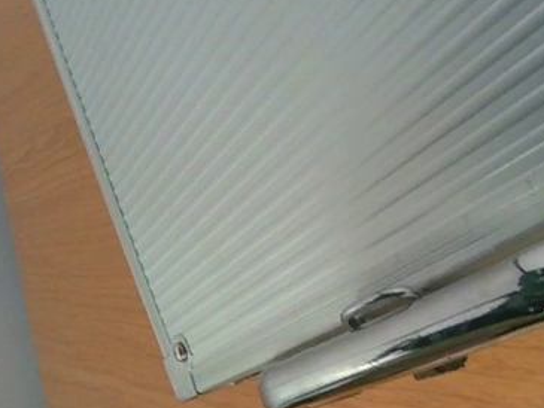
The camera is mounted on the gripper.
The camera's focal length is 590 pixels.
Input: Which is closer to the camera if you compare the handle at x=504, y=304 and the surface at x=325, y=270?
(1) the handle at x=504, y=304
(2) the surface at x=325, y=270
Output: (1) the handle at x=504, y=304
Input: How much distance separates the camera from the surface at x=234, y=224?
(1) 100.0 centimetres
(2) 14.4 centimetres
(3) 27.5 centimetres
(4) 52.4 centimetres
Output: (2) 14.4 centimetres
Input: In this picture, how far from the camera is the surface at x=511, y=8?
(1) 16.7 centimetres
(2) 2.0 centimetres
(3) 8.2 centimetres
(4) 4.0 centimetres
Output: (3) 8.2 centimetres
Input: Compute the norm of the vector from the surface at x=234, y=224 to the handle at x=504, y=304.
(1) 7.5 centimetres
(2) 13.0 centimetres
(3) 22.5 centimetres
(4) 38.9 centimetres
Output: (1) 7.5 centimetres
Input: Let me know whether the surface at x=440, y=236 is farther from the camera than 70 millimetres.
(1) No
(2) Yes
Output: (2) Yes
